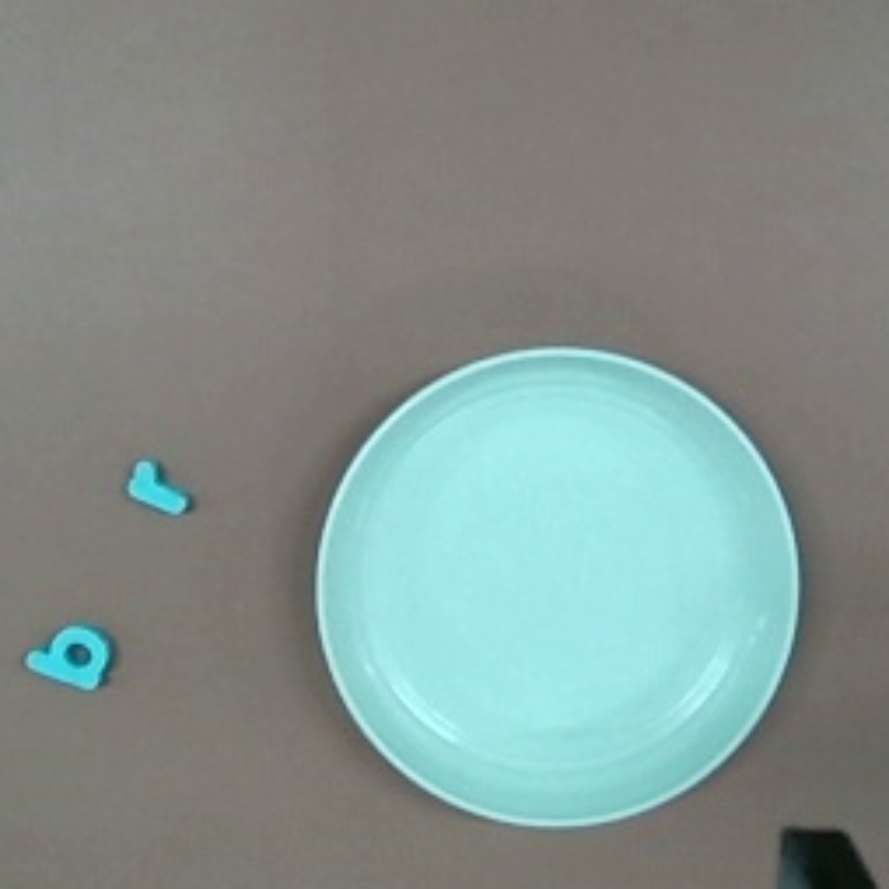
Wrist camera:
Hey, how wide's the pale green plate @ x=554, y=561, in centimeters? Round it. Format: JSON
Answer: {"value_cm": 20}
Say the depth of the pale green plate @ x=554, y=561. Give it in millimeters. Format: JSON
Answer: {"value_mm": 577}
